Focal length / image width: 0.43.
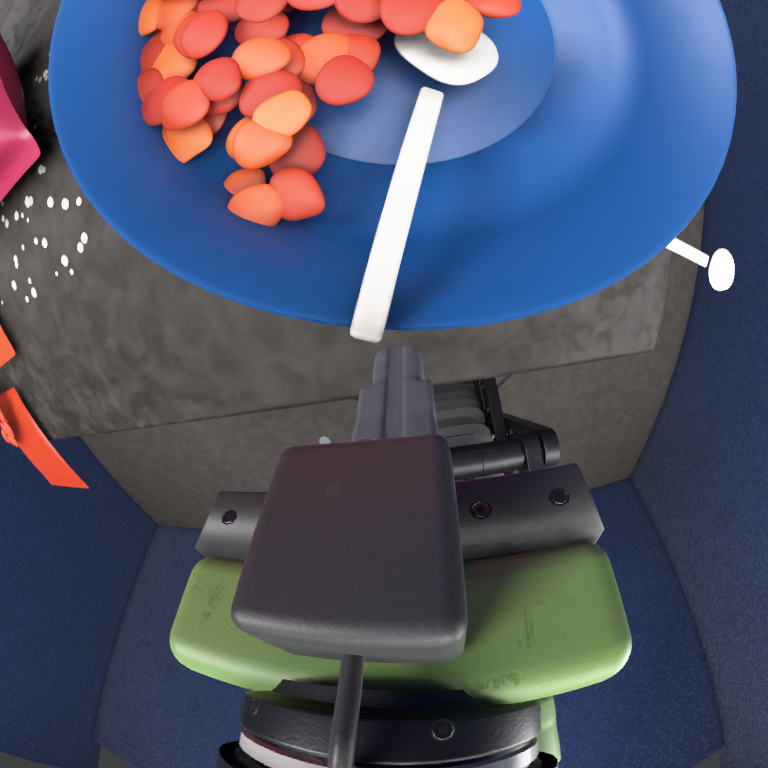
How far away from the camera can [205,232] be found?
163 mm

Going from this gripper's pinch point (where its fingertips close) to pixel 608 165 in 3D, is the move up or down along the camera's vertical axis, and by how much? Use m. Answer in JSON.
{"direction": "up", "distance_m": 0.153}

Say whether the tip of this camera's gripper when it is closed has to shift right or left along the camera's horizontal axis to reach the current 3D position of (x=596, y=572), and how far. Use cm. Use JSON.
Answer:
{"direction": "right", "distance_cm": 3.1}

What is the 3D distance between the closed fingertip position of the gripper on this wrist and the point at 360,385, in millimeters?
196

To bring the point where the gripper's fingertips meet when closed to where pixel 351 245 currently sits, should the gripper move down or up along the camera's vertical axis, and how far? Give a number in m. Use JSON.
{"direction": "up", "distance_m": 0.085}

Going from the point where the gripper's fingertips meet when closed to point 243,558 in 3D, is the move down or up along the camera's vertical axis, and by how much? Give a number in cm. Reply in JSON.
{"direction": "down", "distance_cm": 4.6}

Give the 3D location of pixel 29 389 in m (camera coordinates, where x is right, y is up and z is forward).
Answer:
(-0.659, -0.010, 0.357)

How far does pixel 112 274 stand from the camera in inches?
10.37

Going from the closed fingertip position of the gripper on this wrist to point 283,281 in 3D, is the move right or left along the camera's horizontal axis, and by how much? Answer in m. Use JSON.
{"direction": "left", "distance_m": 0.064}

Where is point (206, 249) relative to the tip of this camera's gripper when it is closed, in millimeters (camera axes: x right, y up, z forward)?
(-110, 71, 1)

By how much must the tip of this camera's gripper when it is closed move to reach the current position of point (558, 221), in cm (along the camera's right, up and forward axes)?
(10.9, 10.4, 2.4)

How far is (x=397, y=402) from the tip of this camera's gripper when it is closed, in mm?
43

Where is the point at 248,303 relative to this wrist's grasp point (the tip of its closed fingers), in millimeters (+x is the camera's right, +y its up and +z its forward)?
(-79, 36, 0)

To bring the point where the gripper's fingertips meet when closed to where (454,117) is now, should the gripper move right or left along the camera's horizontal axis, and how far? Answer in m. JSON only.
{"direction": "right", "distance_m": 0.046}

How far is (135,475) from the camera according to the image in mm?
1652

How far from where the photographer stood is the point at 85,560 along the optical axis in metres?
1.25

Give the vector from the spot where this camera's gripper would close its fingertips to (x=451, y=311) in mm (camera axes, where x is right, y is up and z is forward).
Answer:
(27, 33, 11)

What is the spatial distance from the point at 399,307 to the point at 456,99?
0.19 m

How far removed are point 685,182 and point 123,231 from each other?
337 millimetres

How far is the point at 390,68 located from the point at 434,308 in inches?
7.94
